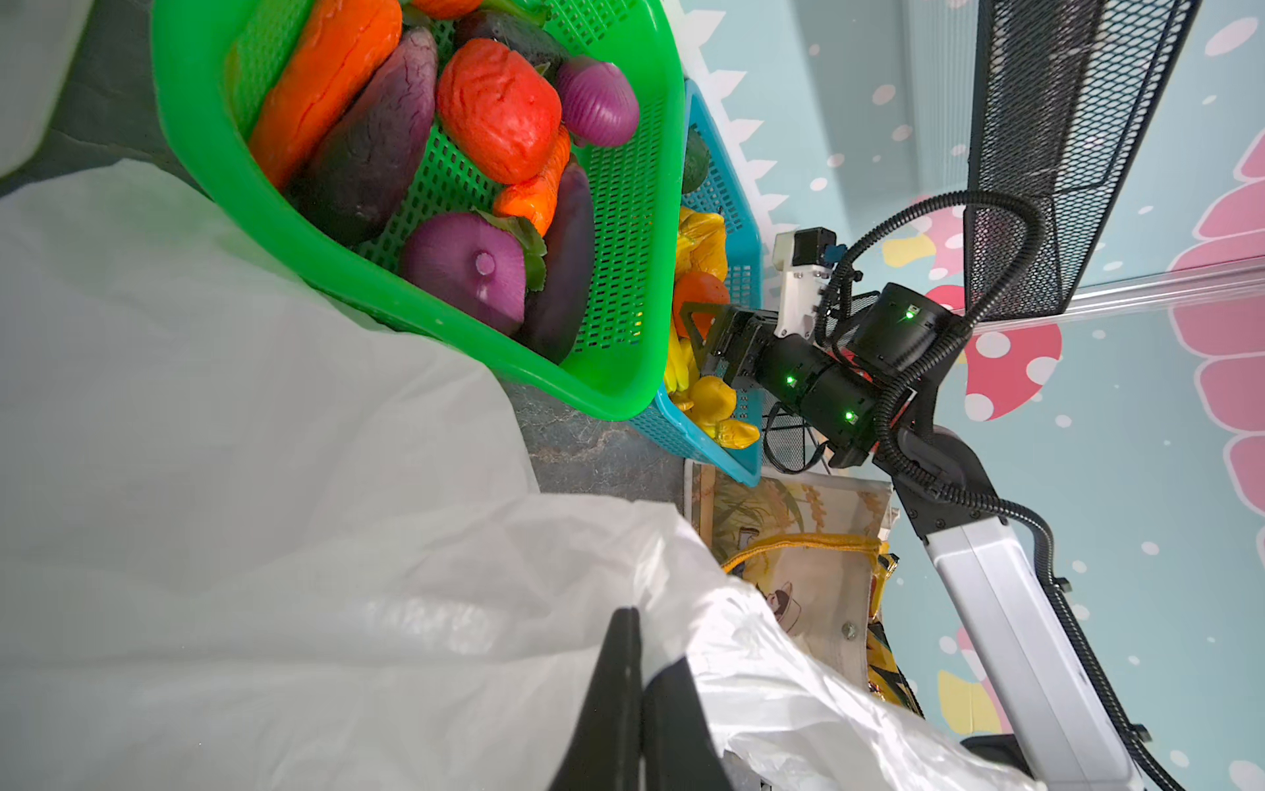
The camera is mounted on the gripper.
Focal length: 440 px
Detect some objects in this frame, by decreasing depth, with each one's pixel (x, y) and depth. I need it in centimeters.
green avocado: [698, 156], 47.5 cm
yellow bell pepper: [707, 232], 44.5 cm
blue plastic basket: [663, 422], 39.5 cm
purple onion: [599, 106], 36.0 cm
orange carrot: [535, 199], 30.9 cm
purple eggplant: [554, 315], 30.4 cm
purple onion: [476, 267], 23.8 cm
orange carrot: [341, 44], 22.5 cm
purple eggplant: [365, 167], 21.6 cm
green plastic basket: [216, 62], 13.5 cm

